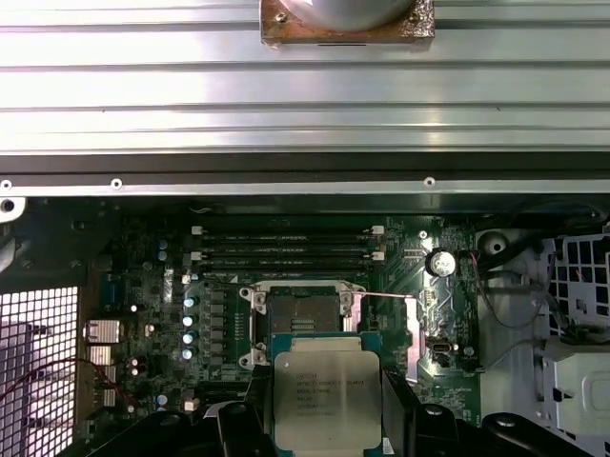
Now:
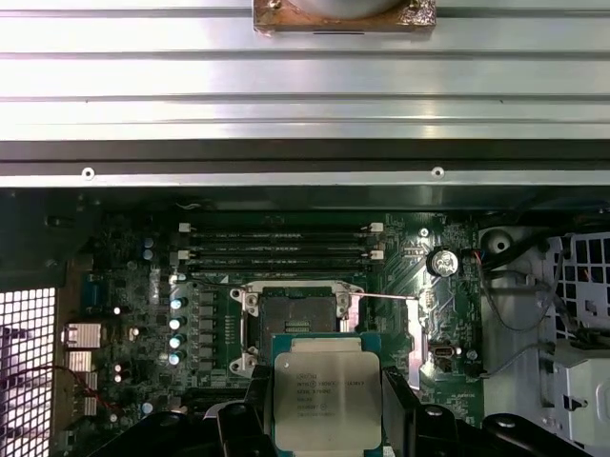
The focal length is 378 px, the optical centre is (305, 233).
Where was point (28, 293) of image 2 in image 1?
[54, 292]
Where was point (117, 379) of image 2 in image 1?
[134, 372]
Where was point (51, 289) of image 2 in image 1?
[74, 288]
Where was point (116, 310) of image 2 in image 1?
[133, 308]
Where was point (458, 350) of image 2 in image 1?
[456, 347]
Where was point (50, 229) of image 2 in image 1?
[76, 233]
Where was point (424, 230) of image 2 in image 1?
[423, 233]
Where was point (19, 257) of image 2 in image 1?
[48, 258]
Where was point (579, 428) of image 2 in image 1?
[565, 418]
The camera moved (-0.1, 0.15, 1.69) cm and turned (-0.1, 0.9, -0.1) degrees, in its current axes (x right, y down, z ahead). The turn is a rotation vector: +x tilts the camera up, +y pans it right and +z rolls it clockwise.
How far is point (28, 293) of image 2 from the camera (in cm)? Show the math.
In image 1: (54, 292)
Lens distortion: small
Without the rotation = (54, 292) rotated by (0.1, -0.9, 0.1) degrees = (45, 292)
Disparity in x = 45 - 28 = 17 px
Pixels from centre = 45 - 305 = -260 px
Depth = (focal length × move right - pixels from centre × move ahead) / disparity = (378 × (-0.1) - (-260) × 1.69) / 17 = (-37.8 - (-439.4)) / 17 = 401.6 / 17 = 23.6 cm
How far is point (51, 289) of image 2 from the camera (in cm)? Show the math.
In image 1: (74, 288)
Lens distortion: small
Without the rotation = (74, 288) rotated by (0.1, -0.9, 0.1) degrees = (66, 287)
Disparity in x = 66 - 51 = 15 px
Pixels from centre = 66 - 305 = -239 px
Depth = (focal length × move right - pixels from centre × move ahead) / disparity = (378 × (-0.1) - (-239) × 1.69) / 15 = (-37.8 - (-403.91)) / 15 = 366.11 / 15 = 24.4 cm
